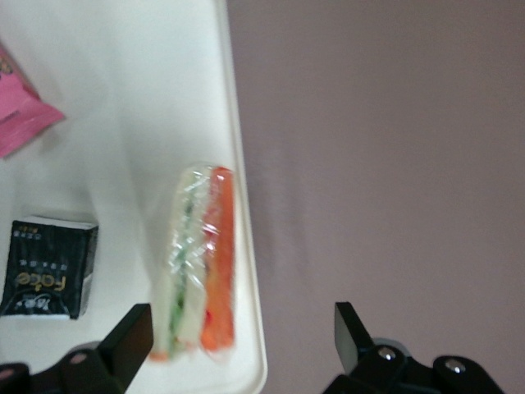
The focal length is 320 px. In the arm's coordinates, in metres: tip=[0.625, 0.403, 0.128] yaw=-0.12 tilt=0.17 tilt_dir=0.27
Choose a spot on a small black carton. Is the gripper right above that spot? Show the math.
Small black carton: pixel (49, 267)
Spot straight below the gripper: (234, 253)
Offset right in the image ≈ -0.136 m
Offset up in the image ≈ 0.002 m
Image right, in the arm's axes = (cos(yaw), sin(yaw)) = (cos(-0.12), sin(-0.12)) = (0.993, -0.120)
Image up, in the arm's axes = (-sin(yaw), cos(yaw)) = (0.120, 0.993)
Move = offset right · image right + offset up · image up = -0.136 · (0.993, -0.120) + 0.002 · (0.120, 0.993) = (-0.135, 0.018) m
New position = tip + move = (0.625, 0.403) + (-0.135, 0.018) = (0.490, 0.421) m
Distance to move = √((-0.135)² + 0.018²) = 0.136 m
Lined up (within 0.02 m)? 0.136 ≥ 0.02, so no
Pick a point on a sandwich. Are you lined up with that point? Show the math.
Sandwich: pixel (201, 263)
Spot straight below the gripper: (234, 253)
Offset right in the image ≈ -0.027 m
Offset up in the image ≈ -0.002 m
Image right, in the arm's axes = (cos(yaw), sin(yaw)) = (cos(-0.12), sin(-0.12)) = (0.993, -0.120)
Image up, in the arm's axes = (-sin(yaw), cos(yaw)) = (0.120, 0.993)
Move = offset right · image right + offset up · image up = -0.027 · (0.993, -0.120) + (-0.002) · (0.120, 0.993) = (-0.027, 0.001) m
New position = tip + move = (0.625, 0.403) + (-0.027, 0.001) = (0.598, 0.404) m
Distance to move = √((-0.027)² + 0.001²) = 0.027 m
Lined up (within 0.02 m)? 0.027 ≥ 0.02, so no
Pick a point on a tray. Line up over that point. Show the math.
Tray: pixel (123, 107)
Spot straight below the gripper: (234, 253)
Offset right in the image ≈ -0.086 m
Offset up in the image ≈ 0.123 m
Image right, in the arm's axes = (cos(yaw), sin(yaw)) = (cos(-0.12), sin(-0.12)) = (0.993, -0.120)
Image up, in the arm's axes = (-sin(yaw), cos(yaw)) = (0.120, 0.993)
Move = offset right · image right + offset up · image up = -0.086 · (0.993, -0.120) + 0.123 · (0.120, 0.993) = (-0.071, 0.132) m
New position = tip + move = (0.625, 0.403) + (-0.071, 0.132) = (0.554, 0.535) m
Distance to move = √((-0.071)² + 0.132²) = 0.150 m
Lined up before moving (within 0.02 m)? 0.150 ≥ 0.02, so no
